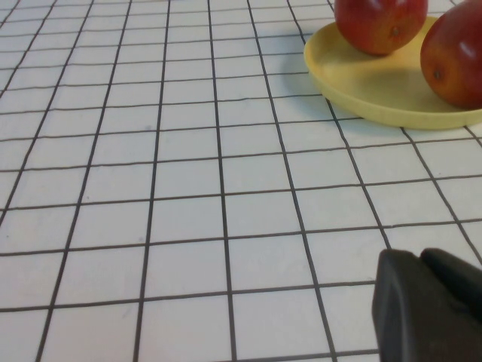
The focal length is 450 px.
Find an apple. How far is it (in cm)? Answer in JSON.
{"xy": [377, 26], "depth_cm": 40.6}
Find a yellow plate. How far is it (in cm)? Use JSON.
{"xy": [385, 90], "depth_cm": 40.6}
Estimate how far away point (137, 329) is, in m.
0.245
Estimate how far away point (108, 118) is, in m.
0.391
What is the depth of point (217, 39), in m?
0.498
